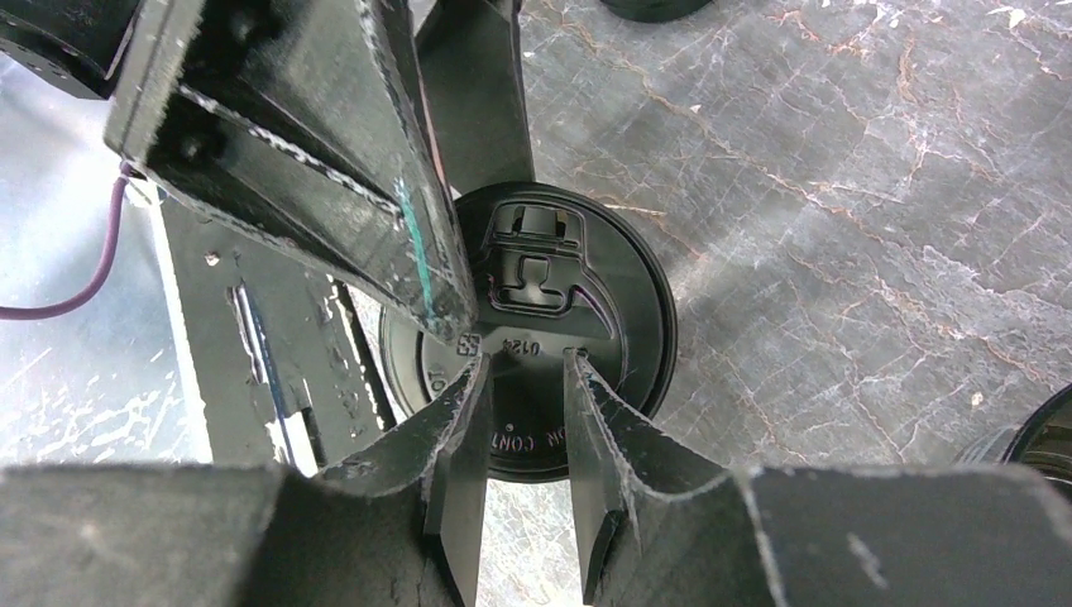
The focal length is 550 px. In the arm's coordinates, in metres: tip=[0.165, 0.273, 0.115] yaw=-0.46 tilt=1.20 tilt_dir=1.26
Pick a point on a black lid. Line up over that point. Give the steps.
Black lid: at (568, 272)
Where the gripper would land: (532, 368)
Offset right in the picture ~ 0.011 m
Offset up in the picture ~ 0.028 m
Picture right, in the arm's axes = (cos(yaw), sin(yaw)) = (cos(-0.46), sin(-0.46)) = (0.896, -0.444)
Picture up, in the arm's axes = (-sin(yaw), cos(yaw)) = (0.444, 0.896)
Move = offset right * picture right + offset up * picture up = 0.011 * (0.896, -0.444) + 0.028 * (0.444, 0.896) = (0.022, 0.020) m
Target = tip + move = (0.165, 0.273) + (0.022, 0.020) = (0.187, 0.293) m
Length of the move = sqrt(0.022**2 + 0.020**2) = 0.030 m
Already lined up (within 0.02 m)? 0.030 >= 0.02, so no
